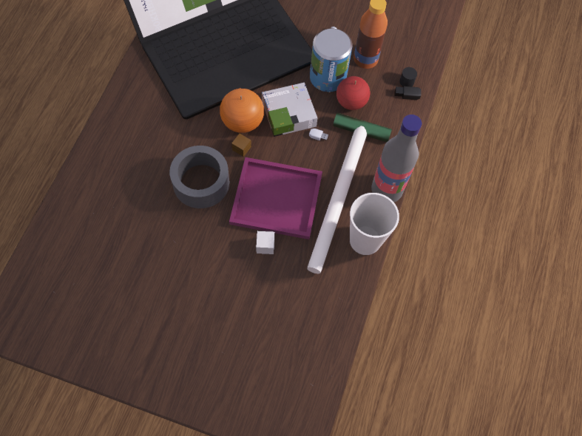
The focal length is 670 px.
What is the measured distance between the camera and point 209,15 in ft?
4.534

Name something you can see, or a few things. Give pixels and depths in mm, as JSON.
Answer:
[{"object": "plug", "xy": [408, 92], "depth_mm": 1317}, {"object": "hammer", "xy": [343, 182], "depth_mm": 1221}, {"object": "tray", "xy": [276, 198], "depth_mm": 1227}]

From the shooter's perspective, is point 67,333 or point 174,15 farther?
point 174,15

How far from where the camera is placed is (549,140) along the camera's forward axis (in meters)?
2.326

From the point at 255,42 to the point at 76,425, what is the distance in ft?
3.961

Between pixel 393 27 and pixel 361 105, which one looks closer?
pixel 361 105

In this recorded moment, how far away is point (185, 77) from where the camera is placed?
4.318ft

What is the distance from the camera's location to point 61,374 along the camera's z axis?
108.8 cm

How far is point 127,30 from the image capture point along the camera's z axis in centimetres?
245.3

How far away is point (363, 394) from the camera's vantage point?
6.395ft

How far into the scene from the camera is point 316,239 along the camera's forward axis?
1185 mm

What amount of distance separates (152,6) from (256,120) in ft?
1.077

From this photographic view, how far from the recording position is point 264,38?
136.3 centimetres

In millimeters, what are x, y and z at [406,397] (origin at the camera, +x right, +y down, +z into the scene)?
(338, 527, 1949)

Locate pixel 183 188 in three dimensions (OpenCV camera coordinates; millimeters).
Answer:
(-191, -52, 1179)

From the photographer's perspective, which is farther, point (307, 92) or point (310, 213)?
point (307, 92)

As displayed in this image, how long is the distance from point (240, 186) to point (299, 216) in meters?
0.122

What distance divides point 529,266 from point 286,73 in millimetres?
1197
